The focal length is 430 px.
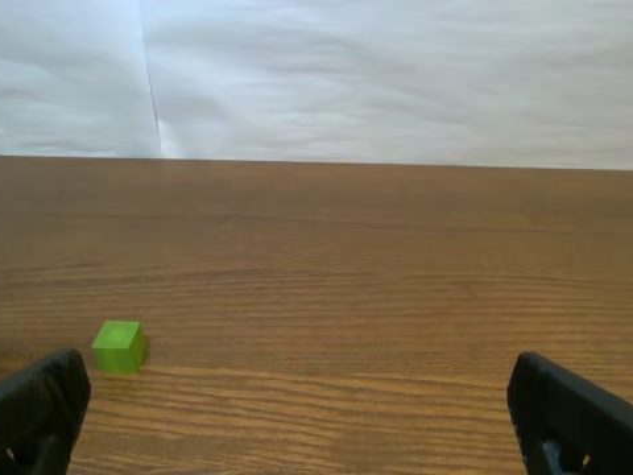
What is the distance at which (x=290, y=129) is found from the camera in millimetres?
618

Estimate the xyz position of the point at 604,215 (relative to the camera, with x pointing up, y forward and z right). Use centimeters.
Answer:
(2.6, 52.7, 34.2)

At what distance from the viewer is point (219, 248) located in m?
0.444

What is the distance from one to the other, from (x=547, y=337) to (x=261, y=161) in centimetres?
43.4

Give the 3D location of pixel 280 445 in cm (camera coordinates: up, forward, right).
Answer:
(-12.8, 26.2, -2.2)

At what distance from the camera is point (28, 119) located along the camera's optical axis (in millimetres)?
609

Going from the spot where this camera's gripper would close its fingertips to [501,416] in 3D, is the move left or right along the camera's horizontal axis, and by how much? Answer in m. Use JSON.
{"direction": "right", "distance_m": 0.125}

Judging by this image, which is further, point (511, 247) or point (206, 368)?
point (511, 247)

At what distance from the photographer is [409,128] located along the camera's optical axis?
2.027 feet

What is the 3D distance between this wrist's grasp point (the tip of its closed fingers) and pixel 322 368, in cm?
22.4

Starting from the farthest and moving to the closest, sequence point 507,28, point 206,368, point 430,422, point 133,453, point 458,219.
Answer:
1. point 507,28
2. point 458,219
3. point 206,368
4. point 430,422
5. point 133,453

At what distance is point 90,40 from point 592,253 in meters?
0.649

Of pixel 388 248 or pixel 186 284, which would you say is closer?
pixel 186 284

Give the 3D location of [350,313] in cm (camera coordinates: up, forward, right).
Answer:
(-6.4, 36.7, 2.8)

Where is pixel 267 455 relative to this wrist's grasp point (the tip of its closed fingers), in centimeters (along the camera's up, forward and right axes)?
(-10.0, 15.7, -2.5)

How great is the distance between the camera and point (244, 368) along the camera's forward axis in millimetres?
311

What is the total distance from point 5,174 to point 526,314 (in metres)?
0.661

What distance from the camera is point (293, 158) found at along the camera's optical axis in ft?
2.109

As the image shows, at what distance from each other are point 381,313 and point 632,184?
0.465m

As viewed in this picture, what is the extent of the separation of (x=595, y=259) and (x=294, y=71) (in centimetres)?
41.3

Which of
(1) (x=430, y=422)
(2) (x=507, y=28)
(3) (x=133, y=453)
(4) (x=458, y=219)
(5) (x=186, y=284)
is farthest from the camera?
(2) (x=507, y=28)

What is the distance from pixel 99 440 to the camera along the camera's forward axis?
10.17 inches

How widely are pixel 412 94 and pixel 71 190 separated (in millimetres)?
467

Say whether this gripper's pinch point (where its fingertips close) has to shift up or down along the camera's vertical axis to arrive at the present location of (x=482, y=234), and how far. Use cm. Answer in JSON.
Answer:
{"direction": "up", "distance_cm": 3.5}

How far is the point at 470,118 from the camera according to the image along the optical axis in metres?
0.609

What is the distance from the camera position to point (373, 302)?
38.0 cm

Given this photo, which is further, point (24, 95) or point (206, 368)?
point (24, 95)
